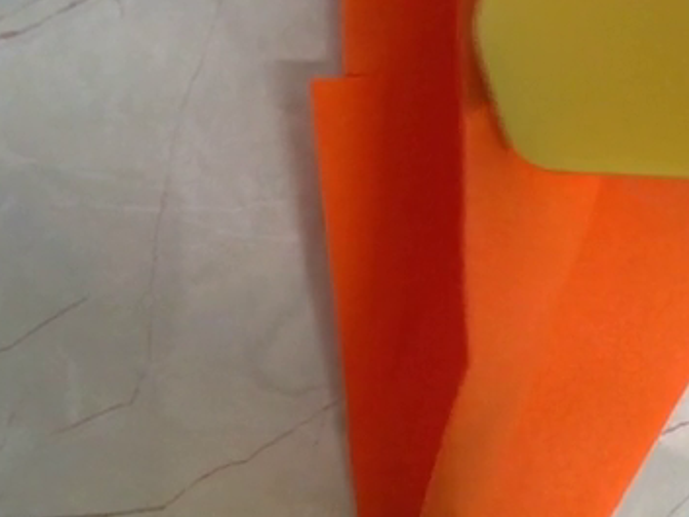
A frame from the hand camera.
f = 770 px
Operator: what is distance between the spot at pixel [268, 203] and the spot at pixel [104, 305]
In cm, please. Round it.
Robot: 2
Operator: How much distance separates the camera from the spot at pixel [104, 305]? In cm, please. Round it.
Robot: 8
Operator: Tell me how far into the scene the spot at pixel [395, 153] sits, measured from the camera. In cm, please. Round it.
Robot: 9
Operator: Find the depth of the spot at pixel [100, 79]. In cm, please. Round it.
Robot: 8
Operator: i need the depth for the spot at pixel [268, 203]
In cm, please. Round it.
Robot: 9
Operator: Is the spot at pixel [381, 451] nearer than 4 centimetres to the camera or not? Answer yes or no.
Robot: No.
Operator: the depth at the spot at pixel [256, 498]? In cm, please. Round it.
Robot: 9
